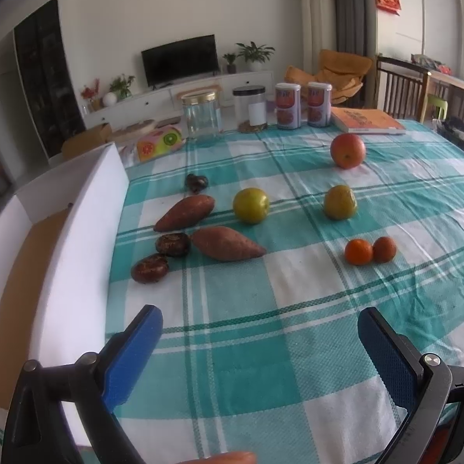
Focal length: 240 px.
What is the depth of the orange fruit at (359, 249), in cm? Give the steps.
Real size ≈ 3.0 cm
Edges: (359, 238), (359, 265)
Size in the image = 265 - 238 = 27 px
Depth = focal length · real size / size in the image = 240 · 3.0 / 27 = 26.7 cm
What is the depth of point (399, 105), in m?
1.68
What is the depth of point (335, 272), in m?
0.26
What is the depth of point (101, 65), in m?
1.78
